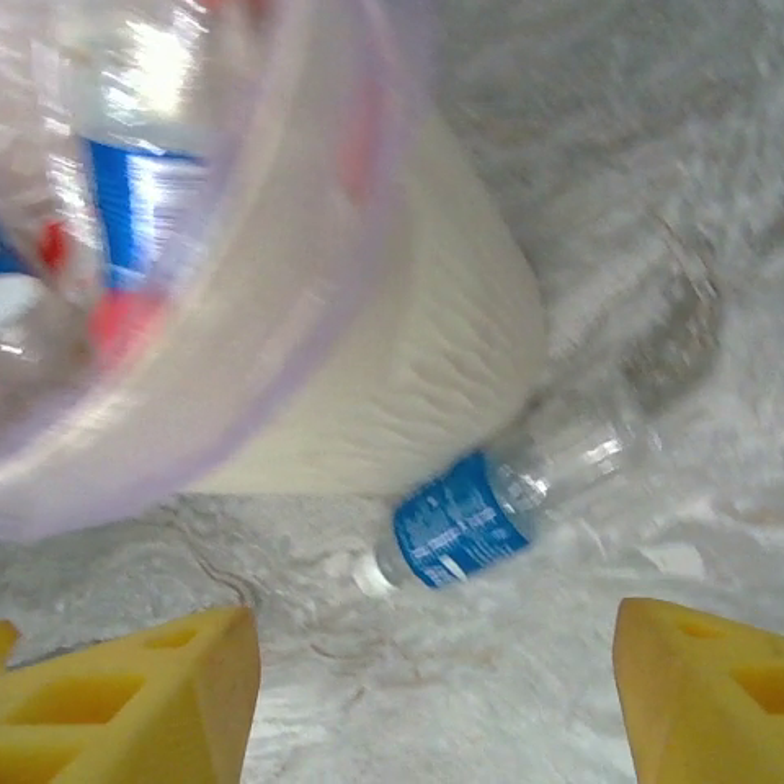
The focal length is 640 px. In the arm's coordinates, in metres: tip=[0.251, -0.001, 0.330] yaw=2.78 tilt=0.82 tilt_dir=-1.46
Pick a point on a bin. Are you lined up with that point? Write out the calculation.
Bin: pixel (397, 361)
Spot straight below the gripper: (675, 580)
Offset right in the image: about -0.077 m
Offset up in the image: about 0.091 m
Image right, in the arm's axes = (cos(yaw), sin(yaw)) = (cos(2.78), sin(2.78)) = (-0.935, 0.354)
Image up, in the arm's axes = (-sin(yaw), cos(yaw)) = (-0.354, -0.935)
Move = offset right * image right + offset up * image up = -0.077 * (-0.935, 0.354) + 0.091 * (-0.354, -0.935) = (0.040, -0.112) m
New position = tip + move = (0.251, -0.001) + (0.040, -0.112) = (0.291, -0.113) m
Distance to move = sqrt(0.040^2 + (-0.112)^2) = 0.119 m
Lined up (within 0.02 m)? 0.119 >= 0.02, so no
